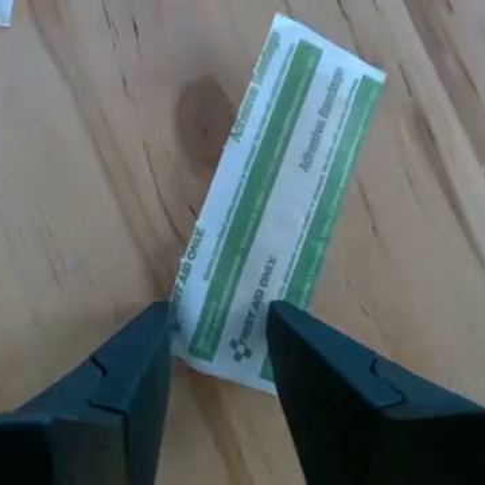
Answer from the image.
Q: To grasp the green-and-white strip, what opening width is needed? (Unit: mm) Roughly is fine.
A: approximately 31 millimeters
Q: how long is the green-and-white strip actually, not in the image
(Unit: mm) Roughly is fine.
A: approximately 84 millimeters
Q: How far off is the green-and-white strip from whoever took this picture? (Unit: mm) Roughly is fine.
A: approximately 102 millimeters
